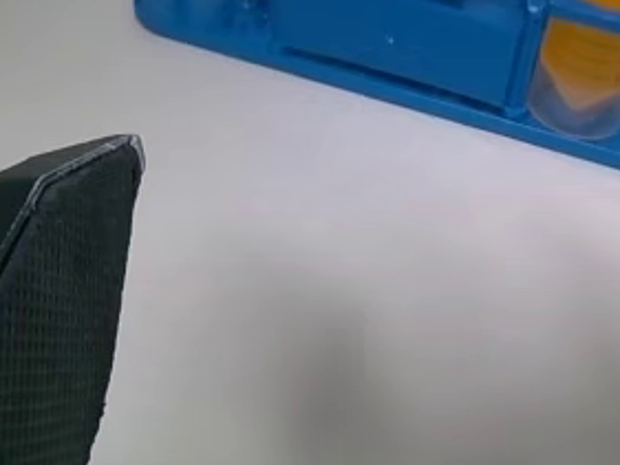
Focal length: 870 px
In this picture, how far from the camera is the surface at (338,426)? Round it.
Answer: 0.17 meters.
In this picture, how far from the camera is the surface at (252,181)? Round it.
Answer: 0.22 meters.
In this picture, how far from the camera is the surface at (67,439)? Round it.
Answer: 0.08 meters.
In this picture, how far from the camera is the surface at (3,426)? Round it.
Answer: 0.07 meters.
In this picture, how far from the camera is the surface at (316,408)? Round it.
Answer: 0.18 meters.
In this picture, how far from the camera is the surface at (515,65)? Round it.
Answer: 0.23 meters.
